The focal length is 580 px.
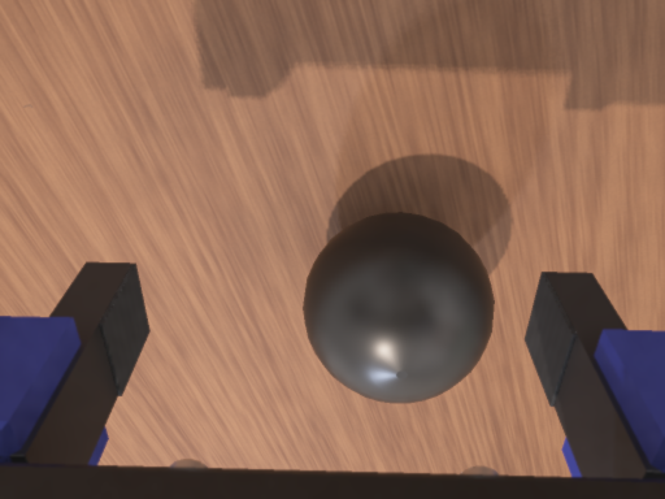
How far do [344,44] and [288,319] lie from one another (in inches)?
4.10

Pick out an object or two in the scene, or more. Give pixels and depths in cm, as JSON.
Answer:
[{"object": "ball", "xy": [399, 307], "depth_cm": 14.9}]

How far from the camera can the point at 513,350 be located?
0.224m

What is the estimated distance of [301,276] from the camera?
0.687 ft

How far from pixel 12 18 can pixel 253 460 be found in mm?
202

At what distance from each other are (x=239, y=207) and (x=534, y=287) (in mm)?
108

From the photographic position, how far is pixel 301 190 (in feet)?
0.624

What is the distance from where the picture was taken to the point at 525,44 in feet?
0.531

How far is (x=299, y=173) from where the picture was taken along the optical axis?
0.187 meters

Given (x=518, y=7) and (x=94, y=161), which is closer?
(x=518, y=7)

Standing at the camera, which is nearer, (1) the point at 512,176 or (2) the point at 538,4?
(2) the point at 538,4

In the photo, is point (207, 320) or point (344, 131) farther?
point (207, 320)

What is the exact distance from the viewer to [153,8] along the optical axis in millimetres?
161

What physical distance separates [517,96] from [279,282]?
0.102m

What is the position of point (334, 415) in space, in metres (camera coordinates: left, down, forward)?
(-0.001, 0.072, 0.249)

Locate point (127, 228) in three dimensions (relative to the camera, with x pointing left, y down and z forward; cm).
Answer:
(7.2, -0.7, 20.2)

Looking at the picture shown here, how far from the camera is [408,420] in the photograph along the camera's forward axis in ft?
0.816

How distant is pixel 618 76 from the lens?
0.542ft
